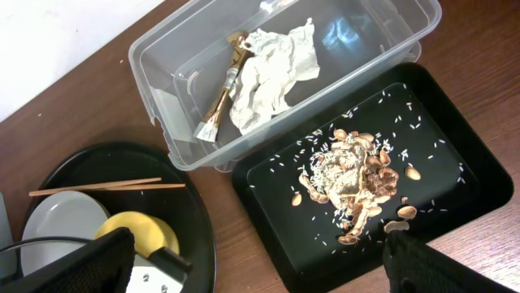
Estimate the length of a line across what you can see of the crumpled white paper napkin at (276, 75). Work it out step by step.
Real size: about 11.7 cm
Endpoints: (236, 84), (319, 67)
Apparent size = sqrt((319 - 236)^2 + (84 - 67)^2) = 85 px
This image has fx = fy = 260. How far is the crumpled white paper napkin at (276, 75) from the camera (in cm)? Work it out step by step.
Distance from the camera = focal length * real size / apparent size = 260 * 11.7 / 85 = 35.8 cm
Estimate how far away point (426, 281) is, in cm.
7.2
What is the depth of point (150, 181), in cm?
41.7
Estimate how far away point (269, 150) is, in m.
0.367
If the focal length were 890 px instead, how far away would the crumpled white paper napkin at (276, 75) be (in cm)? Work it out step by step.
Distance from the camera = focal length * real size / apparent size = 890 * 11.7 / 85 = 122.5 cm
